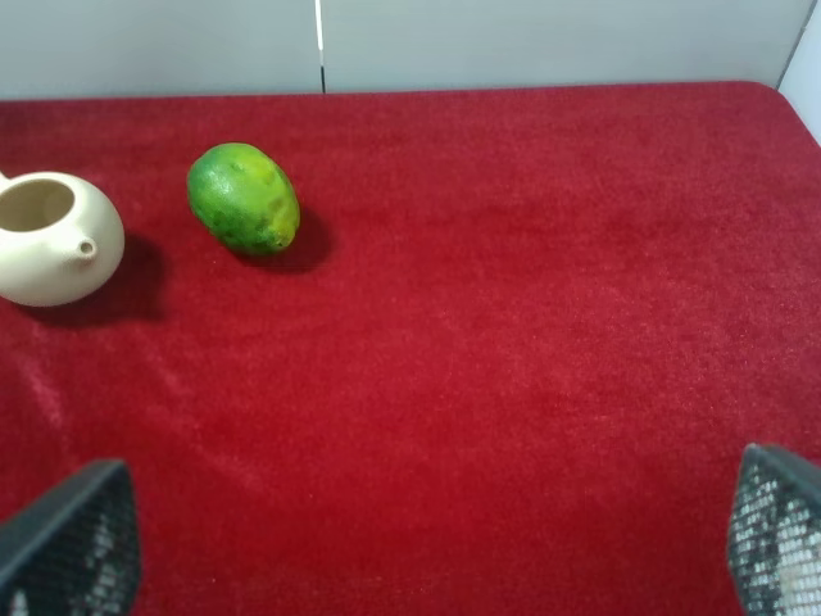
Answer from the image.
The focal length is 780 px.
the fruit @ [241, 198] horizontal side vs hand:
left
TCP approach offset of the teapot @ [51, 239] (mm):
338
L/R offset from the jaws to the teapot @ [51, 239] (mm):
199 left
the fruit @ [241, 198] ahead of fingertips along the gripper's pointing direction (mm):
383
